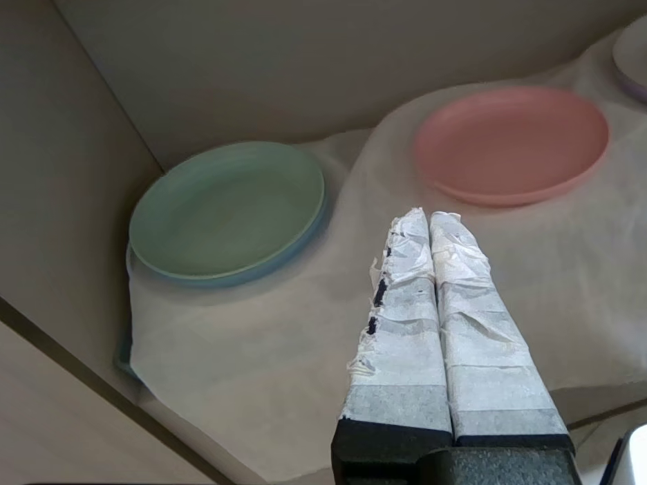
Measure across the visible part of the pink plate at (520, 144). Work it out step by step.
Physical size: about 19.6 cm
Opposite edges: (415, 162), (608, 130)
Size in the image = sqrt((608 - 415)^2 + (162 - 130)^2) = 196 px
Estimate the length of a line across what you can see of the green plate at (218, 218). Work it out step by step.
Physical size: about 19.6 cm
Opposite edges: (132, 247), (324, 183)
Size in the image = sqrt((324 - 132)^2 + (247 - 183)^2) = 202 px
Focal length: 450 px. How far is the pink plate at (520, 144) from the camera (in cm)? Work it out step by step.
Distance from the camera = focal length * physical size / size in the image = 450 * 19.6 / 196 = 45.0 cm
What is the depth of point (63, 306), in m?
0.369
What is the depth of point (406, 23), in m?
0.580
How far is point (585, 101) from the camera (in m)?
0.479
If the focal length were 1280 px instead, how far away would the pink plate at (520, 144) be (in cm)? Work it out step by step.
Distance from the camera = focal length * physical size / size in the image = 1280 * 19.6 / 196 = 128.0 cm
